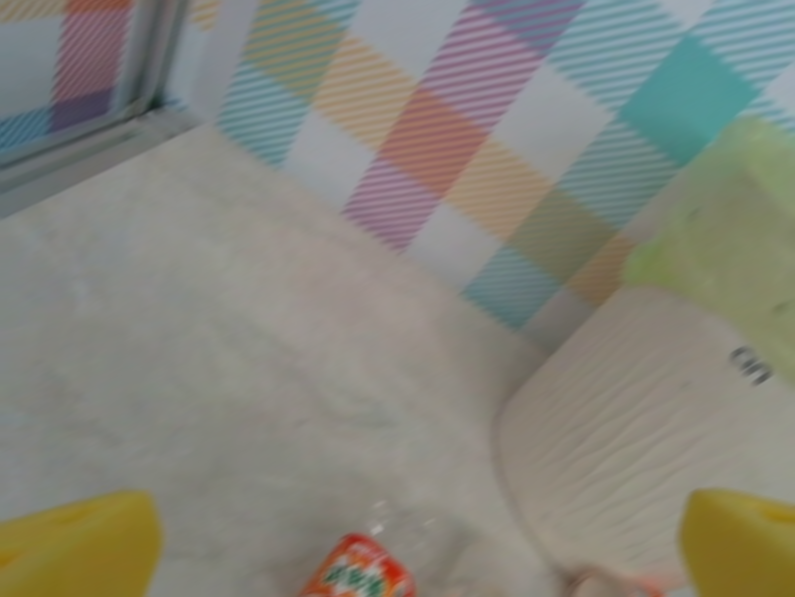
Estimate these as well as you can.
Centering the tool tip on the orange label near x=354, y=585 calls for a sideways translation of 33mm to the left.
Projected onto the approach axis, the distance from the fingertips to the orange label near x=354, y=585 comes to 117mm.
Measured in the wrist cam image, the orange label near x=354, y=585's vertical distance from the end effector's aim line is 173mm down.
